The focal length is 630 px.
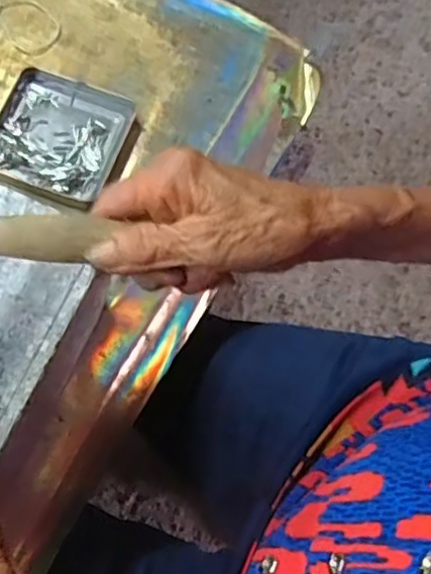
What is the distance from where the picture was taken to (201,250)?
29.5 cm

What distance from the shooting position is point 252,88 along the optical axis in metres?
0.55

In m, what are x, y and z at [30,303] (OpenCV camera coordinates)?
(-0.107, 0.010, 0.350)

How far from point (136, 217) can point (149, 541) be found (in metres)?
0.27

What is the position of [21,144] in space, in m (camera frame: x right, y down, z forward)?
(-0.152, -0.108, 0.490)

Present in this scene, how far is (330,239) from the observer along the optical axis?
0.32 metres

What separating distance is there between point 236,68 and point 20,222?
0.989 feet

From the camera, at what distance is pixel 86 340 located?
42.4 centimetres

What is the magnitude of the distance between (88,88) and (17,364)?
0.27 meters

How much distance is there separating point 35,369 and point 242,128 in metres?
0.29

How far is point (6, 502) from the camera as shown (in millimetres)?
456

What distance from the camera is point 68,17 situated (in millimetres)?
551

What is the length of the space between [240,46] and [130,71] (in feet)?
0.30

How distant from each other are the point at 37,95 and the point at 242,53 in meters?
0.17

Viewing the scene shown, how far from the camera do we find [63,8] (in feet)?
1.82

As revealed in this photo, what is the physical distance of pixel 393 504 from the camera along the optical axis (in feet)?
0.99

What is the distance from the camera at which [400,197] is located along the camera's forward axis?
0.33 meters

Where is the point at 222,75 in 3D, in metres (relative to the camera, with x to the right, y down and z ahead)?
(-0.001, -0.164, 0.547)
